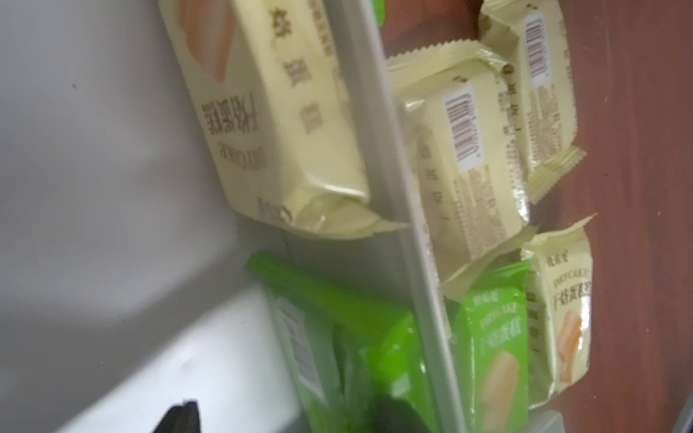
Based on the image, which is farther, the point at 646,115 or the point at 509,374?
the point at 646,115

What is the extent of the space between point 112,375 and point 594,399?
0.274m

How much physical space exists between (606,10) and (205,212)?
9.53 inches

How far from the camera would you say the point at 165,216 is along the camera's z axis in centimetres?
10.6

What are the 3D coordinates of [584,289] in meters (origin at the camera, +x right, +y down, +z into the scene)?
(0.109, 0.030, 0.219)

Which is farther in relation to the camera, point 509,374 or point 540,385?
point 540,385

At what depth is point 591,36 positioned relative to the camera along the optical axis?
0.768 feet

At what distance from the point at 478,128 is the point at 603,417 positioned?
0.226m

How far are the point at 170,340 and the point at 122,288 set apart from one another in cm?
1.9

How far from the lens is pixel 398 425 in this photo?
0.089m

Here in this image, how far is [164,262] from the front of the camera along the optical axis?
10.8 centimetres

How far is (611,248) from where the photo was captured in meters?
0.273

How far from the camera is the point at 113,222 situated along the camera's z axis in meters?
0.098

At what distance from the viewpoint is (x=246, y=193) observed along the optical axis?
103mm

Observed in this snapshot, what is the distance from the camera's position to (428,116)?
0.138 metres

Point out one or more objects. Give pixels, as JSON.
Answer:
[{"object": "pale yellow packet", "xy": [264, 45]}, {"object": "green packet", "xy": [352, 344]}]

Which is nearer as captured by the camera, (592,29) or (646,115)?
(592,29)

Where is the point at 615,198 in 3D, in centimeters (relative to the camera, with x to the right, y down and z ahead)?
(15.3, -1.2, 27.0)
